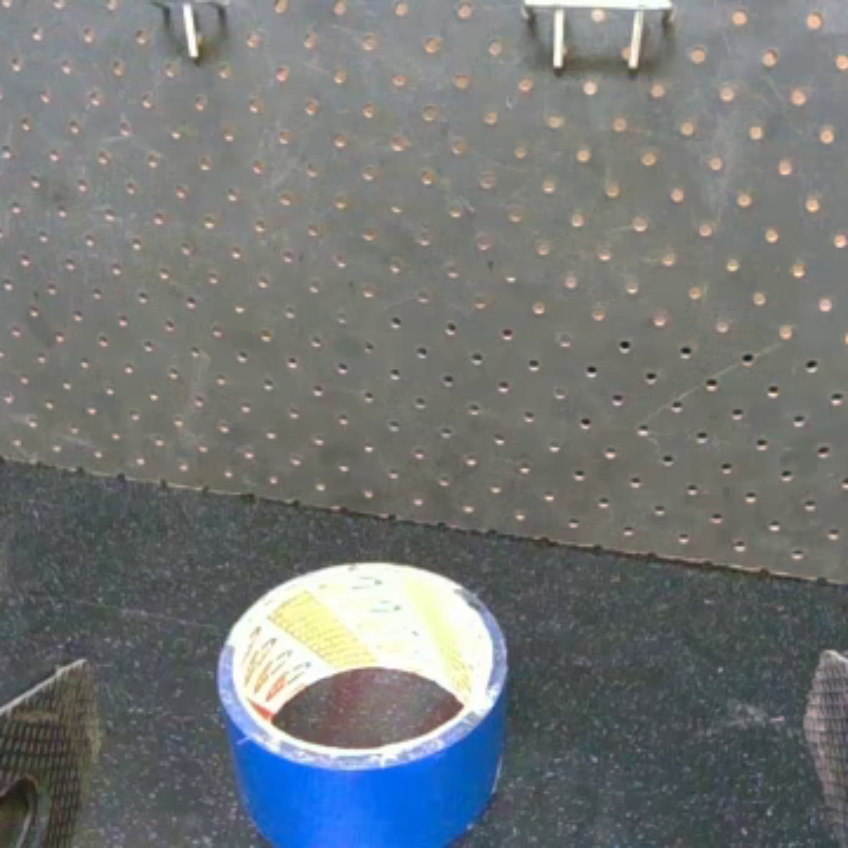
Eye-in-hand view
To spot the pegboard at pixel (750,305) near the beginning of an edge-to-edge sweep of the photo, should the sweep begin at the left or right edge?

Right.

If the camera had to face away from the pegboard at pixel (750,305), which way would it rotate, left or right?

Left.

